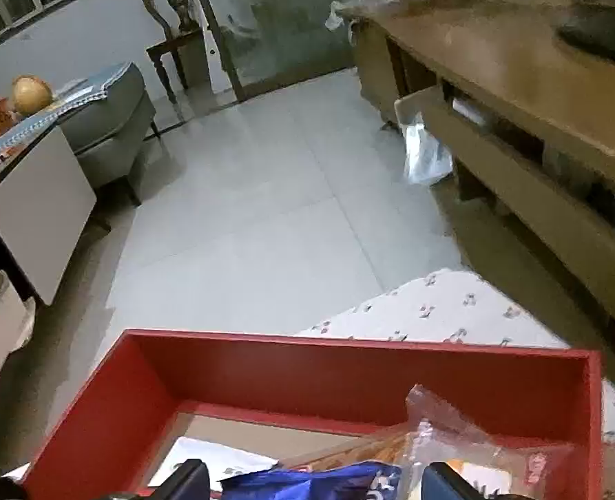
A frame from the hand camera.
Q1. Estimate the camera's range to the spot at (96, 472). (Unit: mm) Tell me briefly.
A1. The spot at (96, 472) is at a depth of 282 mm.

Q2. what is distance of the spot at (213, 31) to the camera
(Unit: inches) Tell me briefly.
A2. The spot at (213, 31) sits 97.8 in from the camera.

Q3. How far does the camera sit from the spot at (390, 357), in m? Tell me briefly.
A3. The spot at (390, 357) sits 0.251 m from the camera.

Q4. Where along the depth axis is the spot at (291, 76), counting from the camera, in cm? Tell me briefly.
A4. Looking through the camera, the spot at (291, 76) is about 252.7 cm away.

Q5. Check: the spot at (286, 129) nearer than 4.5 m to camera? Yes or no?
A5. Yes

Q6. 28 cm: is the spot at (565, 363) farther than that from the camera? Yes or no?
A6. No

